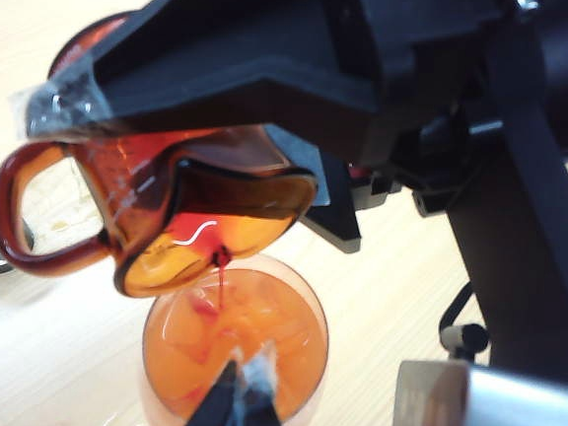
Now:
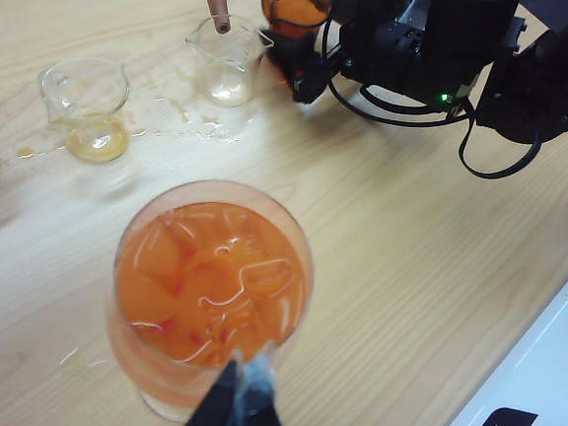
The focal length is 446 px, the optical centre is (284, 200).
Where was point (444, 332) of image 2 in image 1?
hidden
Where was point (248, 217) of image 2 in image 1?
[264, 280]
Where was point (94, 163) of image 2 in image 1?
hidden
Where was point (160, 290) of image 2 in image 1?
[186, 359]
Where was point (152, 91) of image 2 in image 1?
hidden
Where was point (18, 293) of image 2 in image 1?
[58, 362]
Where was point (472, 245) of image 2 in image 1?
hidden
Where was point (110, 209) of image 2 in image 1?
hidden
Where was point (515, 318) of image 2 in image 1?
hidden
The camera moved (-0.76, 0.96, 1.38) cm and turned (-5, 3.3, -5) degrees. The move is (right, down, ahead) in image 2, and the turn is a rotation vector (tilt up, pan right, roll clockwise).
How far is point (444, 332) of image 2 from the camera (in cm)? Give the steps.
In image 1: hidden, so can't triangulate
Estimated depth ≈ 36.7 cm
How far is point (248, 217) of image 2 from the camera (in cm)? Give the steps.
In image 1: (264, 280)
Lens distortion: small
With the camera's turn undone = (264, 280) rotated by (5, -3.3, 5) degrees = (233, 238)
Parallax in y = 238 - 217 = 21 px
Pixels from centre = 238 - 200 = 38 px
Depth = (focal length × move down - pixels from centre × move ahead) / parallax = (446 × 0.96 - 38 × 1.38) / 21 = (428.16 - 52.44) / 21 = 375.72 / 21 = 17.9 cm
